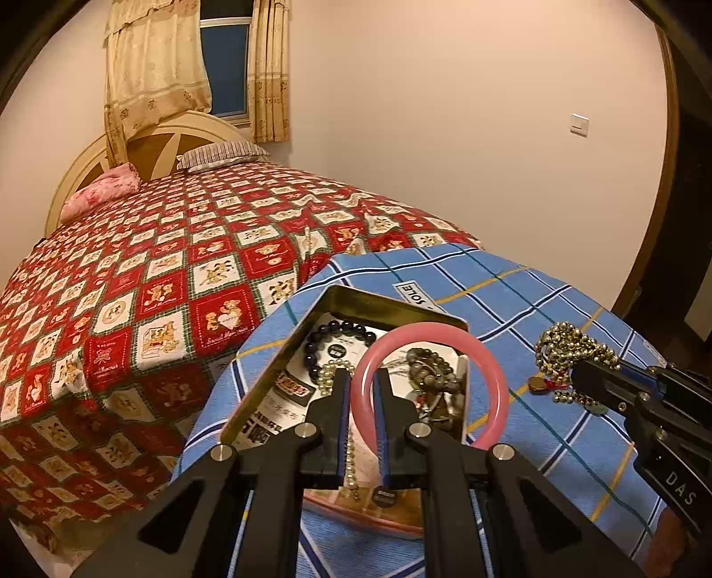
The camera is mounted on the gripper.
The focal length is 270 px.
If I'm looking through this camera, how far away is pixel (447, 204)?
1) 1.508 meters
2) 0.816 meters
1) 1.508 meters
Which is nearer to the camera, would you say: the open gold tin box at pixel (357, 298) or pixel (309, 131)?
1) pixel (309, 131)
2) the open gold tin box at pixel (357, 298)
2) the open gold tin box at pixel (357, 298)
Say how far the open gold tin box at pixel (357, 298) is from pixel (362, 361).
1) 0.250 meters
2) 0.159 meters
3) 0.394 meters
2) 0.159 meters
